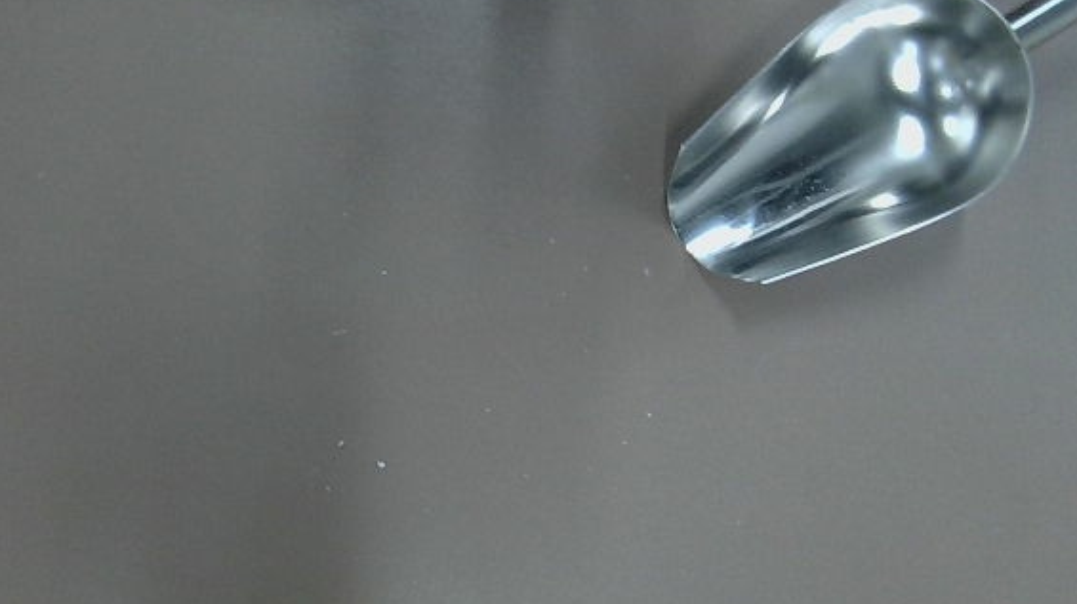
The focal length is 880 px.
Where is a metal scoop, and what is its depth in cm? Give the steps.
Pixel: (889, 115)
Endpoints: (837, 8), (941, 216)
Apparent size = sqrt((941 - 837)**2 + (216 - 8)**2) = 233 px
Real size ~ 9.6 cm
Depth = focal length * real size / apparent size = 880 * 9.6 / 233 = 36.3 cm
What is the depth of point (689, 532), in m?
0.384
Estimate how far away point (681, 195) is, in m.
0.378
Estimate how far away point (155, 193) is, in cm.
37.9
